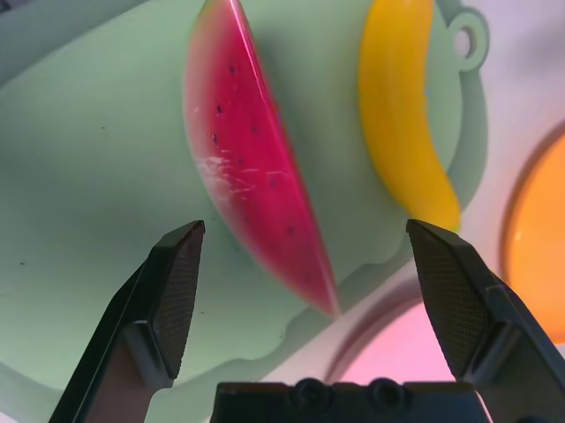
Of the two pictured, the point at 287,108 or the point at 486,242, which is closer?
the point at 287,108

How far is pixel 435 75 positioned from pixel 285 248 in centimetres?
16.5

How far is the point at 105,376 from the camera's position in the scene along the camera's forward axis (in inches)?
2.64

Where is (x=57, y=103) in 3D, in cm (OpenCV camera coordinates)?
(-10.0, -4.9, 15.6)

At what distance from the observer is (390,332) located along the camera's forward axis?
0.237 m

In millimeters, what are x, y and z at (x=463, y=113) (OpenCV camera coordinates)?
(130, -68, 240)

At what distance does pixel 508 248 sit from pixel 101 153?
299mm

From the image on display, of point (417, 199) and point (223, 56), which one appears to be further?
point (417, 199)

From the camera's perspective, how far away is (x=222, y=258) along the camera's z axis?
0.193 meters

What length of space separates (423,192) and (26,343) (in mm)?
223

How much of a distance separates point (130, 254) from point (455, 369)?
15.1 cm

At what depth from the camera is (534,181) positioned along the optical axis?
274 millimetres

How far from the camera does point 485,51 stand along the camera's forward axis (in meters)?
0.239

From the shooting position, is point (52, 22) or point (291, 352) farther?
point (291, 352)

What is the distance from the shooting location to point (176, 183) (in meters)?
0.179

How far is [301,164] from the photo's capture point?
0.204 m

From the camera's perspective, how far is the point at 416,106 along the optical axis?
0.190m

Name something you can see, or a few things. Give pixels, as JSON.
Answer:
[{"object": "watermelon", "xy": [252, 167]}]
